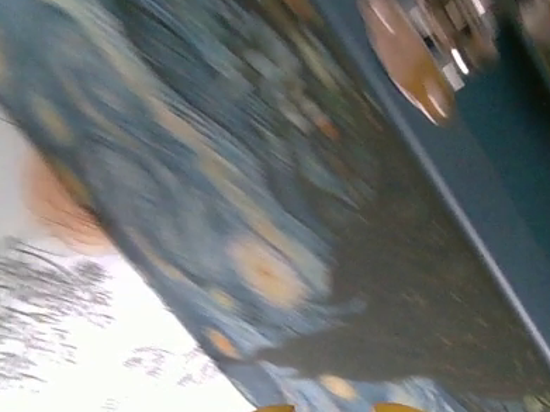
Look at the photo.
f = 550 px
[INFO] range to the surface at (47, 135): 170 millimetres
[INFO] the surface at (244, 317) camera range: 154 millimetres
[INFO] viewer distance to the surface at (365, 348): 121 millimetres
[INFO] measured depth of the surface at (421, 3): 92 millimetres
